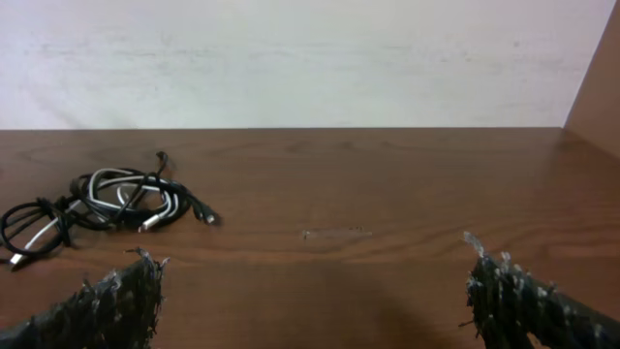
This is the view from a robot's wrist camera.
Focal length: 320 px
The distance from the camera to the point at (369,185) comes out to 0.450 m.
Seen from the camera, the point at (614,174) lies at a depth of 0.490 m.
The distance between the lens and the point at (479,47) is 0.561 m.
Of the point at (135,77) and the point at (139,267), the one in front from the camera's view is the point at (139,267).
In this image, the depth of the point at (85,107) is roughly 0.587 m.
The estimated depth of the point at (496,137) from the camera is 0.607 m.
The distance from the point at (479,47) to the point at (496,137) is 0.174 m.
